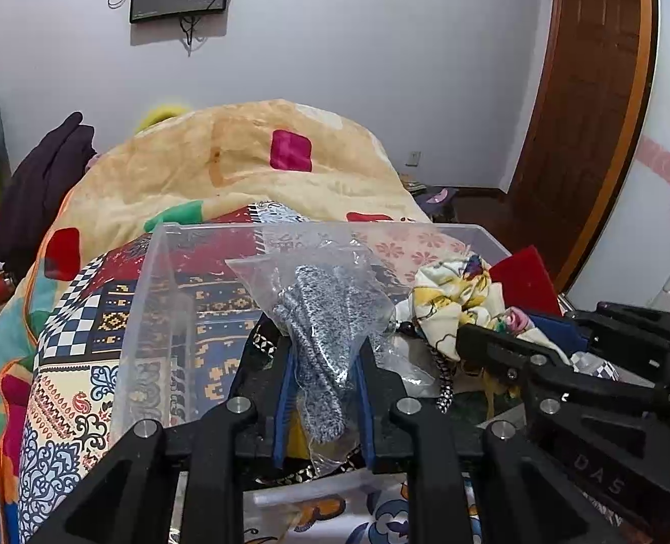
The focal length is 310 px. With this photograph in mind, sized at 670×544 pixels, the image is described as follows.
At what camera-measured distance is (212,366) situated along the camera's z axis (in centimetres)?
18.4

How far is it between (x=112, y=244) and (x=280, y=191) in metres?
0.28

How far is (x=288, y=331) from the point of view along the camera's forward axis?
0.371ft

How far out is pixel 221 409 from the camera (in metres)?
0.07

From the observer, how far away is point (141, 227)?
1.303 ft

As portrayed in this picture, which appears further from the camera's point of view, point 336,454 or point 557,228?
point 557,228

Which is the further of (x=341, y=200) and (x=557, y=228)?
(x=557, y=228)

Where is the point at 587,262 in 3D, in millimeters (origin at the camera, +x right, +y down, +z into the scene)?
(1028, -33, 958)

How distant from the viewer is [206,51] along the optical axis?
3.150 feet

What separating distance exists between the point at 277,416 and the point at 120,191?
57.1 centimetres

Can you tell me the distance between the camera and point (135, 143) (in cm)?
50.4

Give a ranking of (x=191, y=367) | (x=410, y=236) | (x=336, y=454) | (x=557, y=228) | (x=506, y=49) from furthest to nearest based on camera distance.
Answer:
(x=557, y=228)
(x=506, y=49)
(x=410, y=236)
(x=191, y=367)
(x=336, y=454)

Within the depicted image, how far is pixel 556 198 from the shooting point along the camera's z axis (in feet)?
5.11

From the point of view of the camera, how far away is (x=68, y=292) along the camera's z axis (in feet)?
0.82

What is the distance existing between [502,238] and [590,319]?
5.703 feet

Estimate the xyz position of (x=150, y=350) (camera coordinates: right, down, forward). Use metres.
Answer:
(-0.084, 0.036, 0.121)

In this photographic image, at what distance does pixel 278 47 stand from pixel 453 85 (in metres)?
0.96
